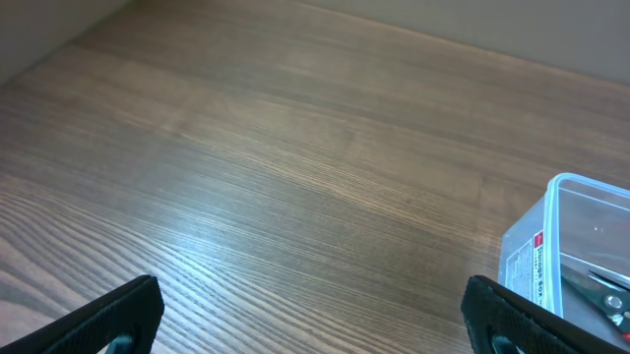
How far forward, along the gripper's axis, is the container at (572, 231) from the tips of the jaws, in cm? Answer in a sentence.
Along the tool axis, the container at (572, 231) sits beyond the tool tip by 18.6cm.
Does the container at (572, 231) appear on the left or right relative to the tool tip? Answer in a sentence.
From the hand's current position, the container at (572, 231) is to the right.
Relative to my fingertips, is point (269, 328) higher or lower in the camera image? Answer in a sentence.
Point (269, 328) is lower in the camera image.
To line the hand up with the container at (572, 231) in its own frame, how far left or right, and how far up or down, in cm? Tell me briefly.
Move 25.3cm right and 11.2cm down.
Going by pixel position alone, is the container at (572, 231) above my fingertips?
Yes.
